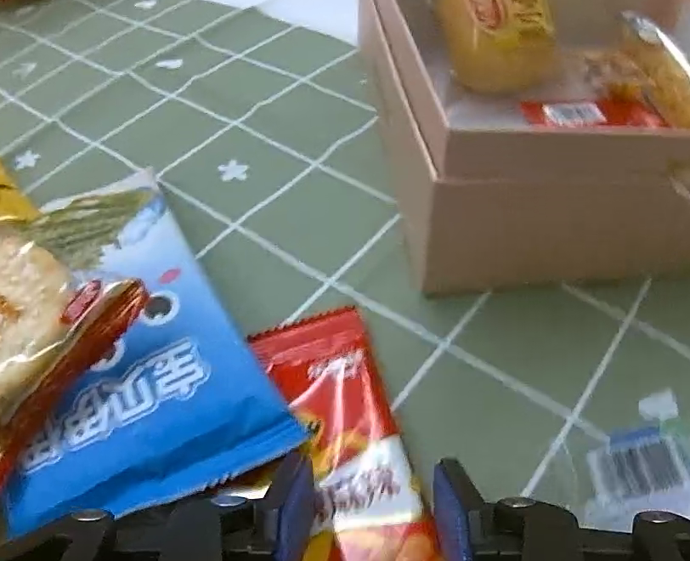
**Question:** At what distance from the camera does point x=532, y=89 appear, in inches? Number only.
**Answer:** 11.9

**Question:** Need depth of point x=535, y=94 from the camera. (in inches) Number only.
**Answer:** 12.0

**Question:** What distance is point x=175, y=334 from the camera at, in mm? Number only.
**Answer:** 198

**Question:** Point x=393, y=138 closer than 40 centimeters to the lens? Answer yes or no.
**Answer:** yes

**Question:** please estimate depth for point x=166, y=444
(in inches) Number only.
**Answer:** 6.7

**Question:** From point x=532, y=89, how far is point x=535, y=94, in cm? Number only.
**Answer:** 0.3

